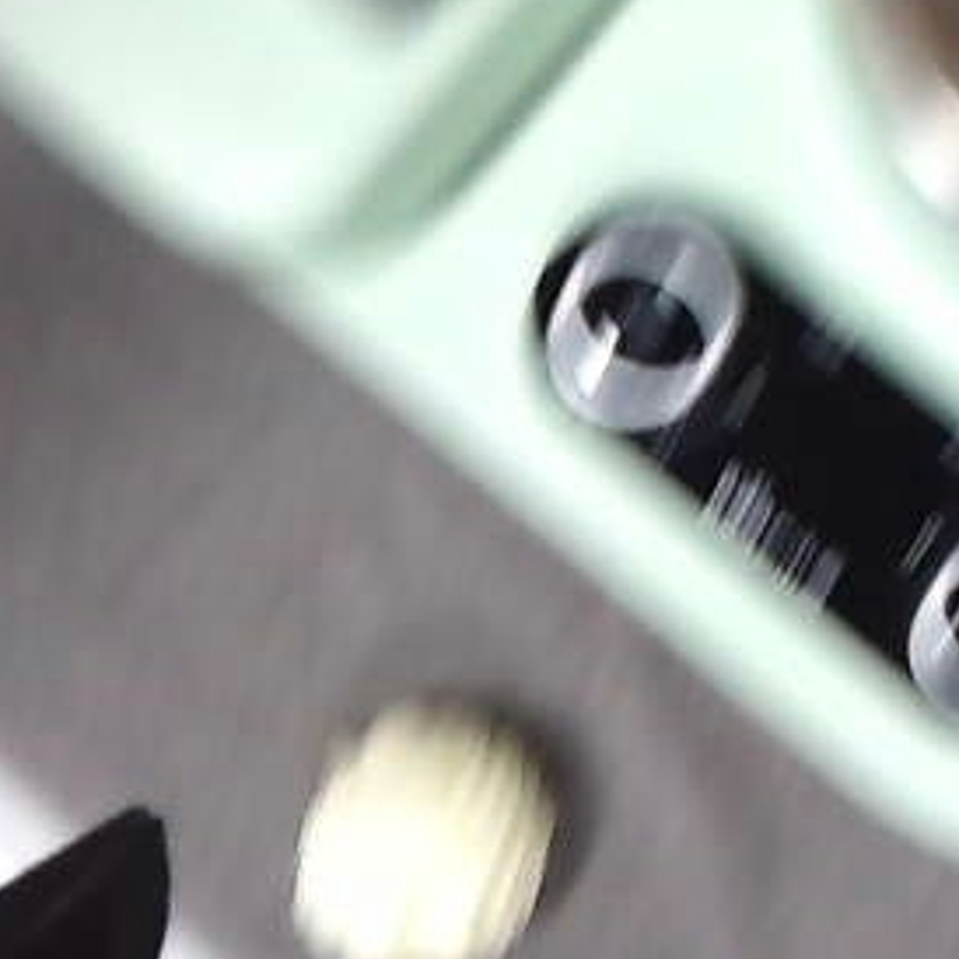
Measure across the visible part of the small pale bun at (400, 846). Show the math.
Physical span: about 5.4 cm
Edge pixels: (304, 830), (545, 870)
Span in the image = sqrt((545 - 304)^2 + (870 - 830)^2) = 244 px
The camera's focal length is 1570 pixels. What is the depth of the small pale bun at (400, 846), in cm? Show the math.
Depth = focal length * physical span / span in the image = 1570 * 5.4 / 244 = 34.7 cm
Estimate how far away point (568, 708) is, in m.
0.359
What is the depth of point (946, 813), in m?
0.295
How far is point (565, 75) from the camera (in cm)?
30.4
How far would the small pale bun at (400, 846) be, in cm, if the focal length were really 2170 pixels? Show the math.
Depth = focal length * physical span / span in the image = 2170 * 5.4 / 244 = 48.0 cm
